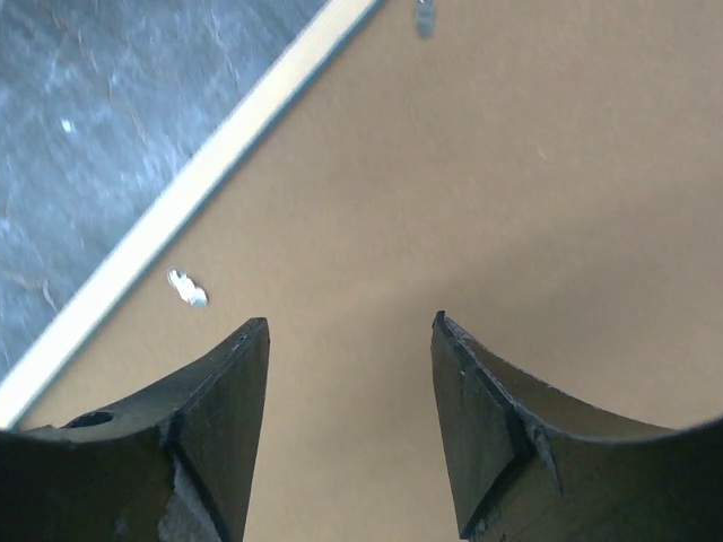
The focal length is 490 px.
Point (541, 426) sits 6.8cm from the camera.
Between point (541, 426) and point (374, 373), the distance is 18.2cm.
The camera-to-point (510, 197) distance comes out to 24.0cm.
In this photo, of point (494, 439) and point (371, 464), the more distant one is point (371, 464).
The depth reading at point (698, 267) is 24.8cm.
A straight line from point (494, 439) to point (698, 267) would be 22.4cm long.
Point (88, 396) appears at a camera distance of 24.4cm.
